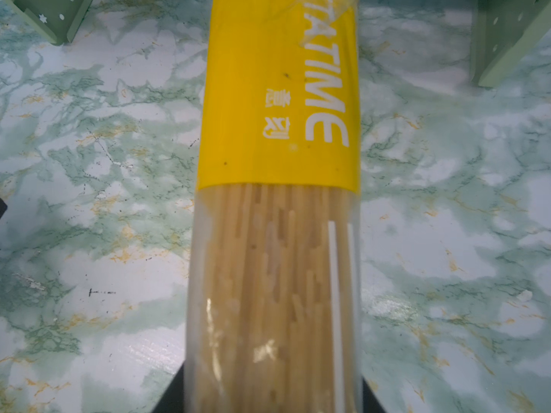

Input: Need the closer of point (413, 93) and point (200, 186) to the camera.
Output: Point (200, 186).
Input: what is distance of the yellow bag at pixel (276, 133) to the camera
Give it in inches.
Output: About 3.2 inches.
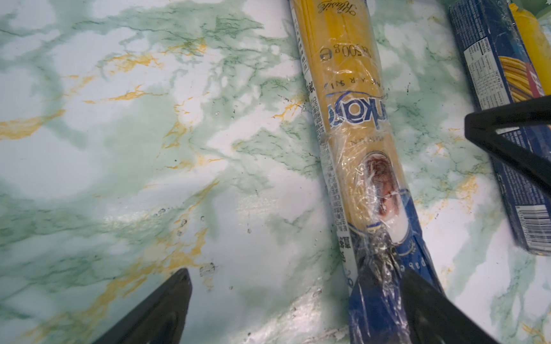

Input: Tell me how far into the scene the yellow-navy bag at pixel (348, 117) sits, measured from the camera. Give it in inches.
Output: About 5.6 inches.
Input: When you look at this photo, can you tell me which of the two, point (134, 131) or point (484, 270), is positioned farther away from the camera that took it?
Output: Point (484, 270).
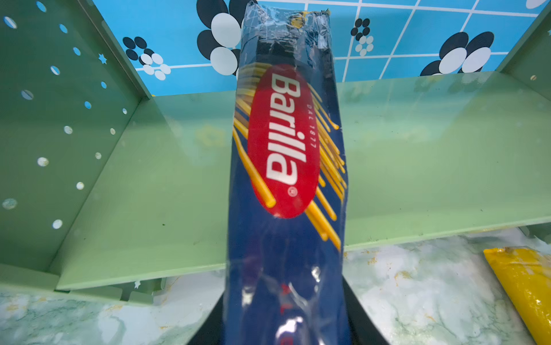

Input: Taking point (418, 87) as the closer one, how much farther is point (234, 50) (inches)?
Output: About 5.7 inches.
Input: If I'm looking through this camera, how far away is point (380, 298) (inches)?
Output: About 8.8 inches.
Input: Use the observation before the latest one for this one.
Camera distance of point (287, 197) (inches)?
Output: About 6.2 inches.
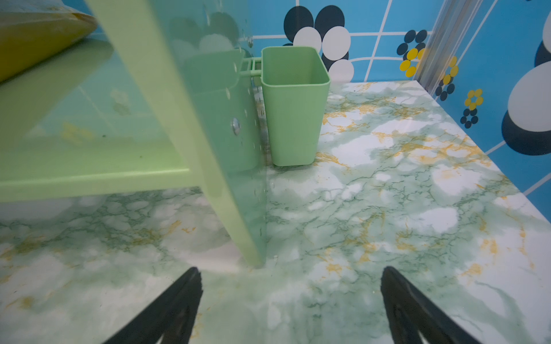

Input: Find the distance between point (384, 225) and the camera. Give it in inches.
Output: About 7.6 inches.
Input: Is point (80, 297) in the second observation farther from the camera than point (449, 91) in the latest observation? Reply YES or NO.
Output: NO.
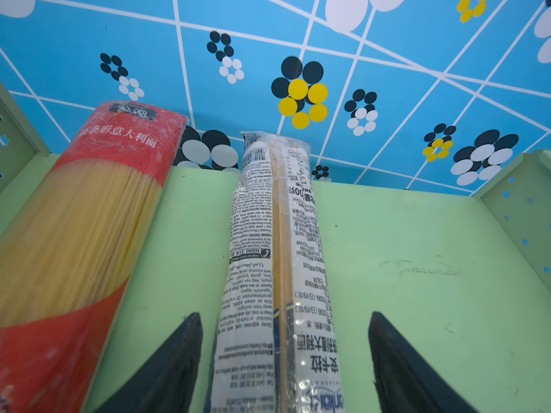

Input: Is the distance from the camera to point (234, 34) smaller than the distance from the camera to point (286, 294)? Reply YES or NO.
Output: NO.
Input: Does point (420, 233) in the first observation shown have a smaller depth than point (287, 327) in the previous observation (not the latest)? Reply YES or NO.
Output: NO.
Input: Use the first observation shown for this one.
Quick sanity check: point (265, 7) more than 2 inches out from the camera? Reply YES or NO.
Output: YES.
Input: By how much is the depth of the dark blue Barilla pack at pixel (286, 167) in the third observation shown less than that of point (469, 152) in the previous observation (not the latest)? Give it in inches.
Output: 7.1 inches.
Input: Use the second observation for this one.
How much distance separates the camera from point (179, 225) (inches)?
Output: About 5.5 inches.
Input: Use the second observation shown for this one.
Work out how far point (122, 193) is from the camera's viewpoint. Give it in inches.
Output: About 5.3 inches.
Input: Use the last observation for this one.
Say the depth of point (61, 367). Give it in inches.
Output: About 4.6 inches.
